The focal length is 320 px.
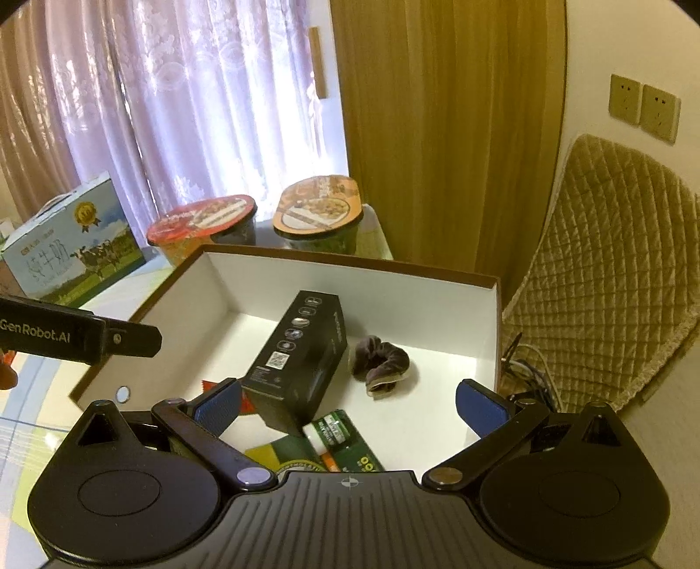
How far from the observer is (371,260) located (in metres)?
0.30

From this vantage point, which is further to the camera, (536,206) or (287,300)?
(536,206)

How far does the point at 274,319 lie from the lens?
41.7cm

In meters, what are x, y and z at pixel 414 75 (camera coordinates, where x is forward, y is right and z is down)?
(0.469, 0.116, -0.403)

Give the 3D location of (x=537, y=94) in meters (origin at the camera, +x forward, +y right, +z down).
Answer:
(0.496, 0.396, -0.437)

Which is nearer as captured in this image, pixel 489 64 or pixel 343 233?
pixel 343 233

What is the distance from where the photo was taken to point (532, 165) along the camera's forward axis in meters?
0.61

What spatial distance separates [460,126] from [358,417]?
55.3cm

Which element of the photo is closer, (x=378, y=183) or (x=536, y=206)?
(x=378, y=183)

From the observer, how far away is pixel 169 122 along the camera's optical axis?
1095 millimetres

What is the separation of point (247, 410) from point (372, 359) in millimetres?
139

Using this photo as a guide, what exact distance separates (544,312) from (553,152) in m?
0.38

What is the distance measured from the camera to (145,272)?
0.55 m

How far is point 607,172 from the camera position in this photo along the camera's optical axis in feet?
1.35

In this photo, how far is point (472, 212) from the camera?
0.68 metres

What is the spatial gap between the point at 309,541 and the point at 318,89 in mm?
990

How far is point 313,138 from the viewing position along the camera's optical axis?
4.049 ft
